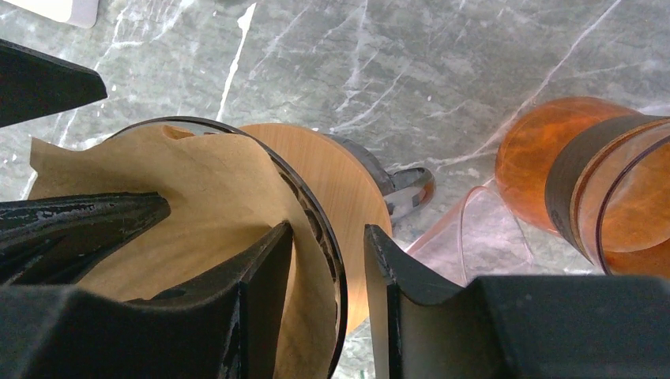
<question>fingers to the brown paper coffee filter at column 168, row 257 how far
A. 4.6cm
B. 2.3cm
C. 3.2cm
D. 6.4cm</question>
<answer>D</answer>
